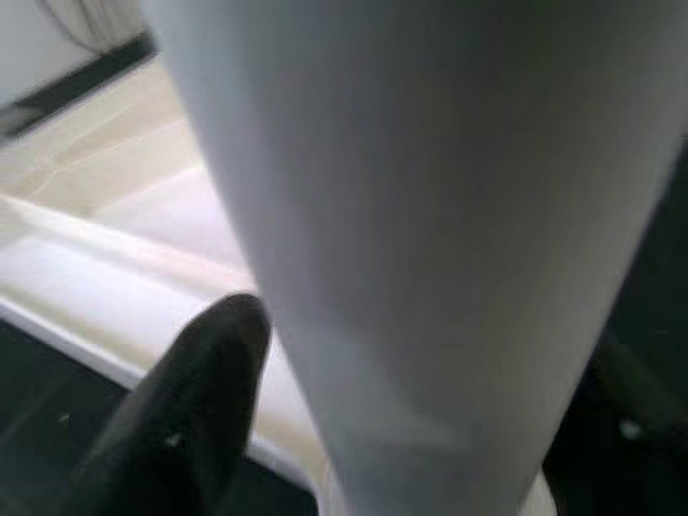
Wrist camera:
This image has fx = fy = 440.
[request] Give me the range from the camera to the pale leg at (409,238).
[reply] Depth: 6.3 centimetres.
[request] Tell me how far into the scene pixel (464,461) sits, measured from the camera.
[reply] About 6.4 centimetres from the camera.
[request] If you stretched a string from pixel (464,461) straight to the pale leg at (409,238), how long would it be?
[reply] Just about 3.4 centimetres.
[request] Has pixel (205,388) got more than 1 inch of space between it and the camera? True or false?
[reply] True.
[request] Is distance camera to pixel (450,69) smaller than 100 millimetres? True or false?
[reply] True.
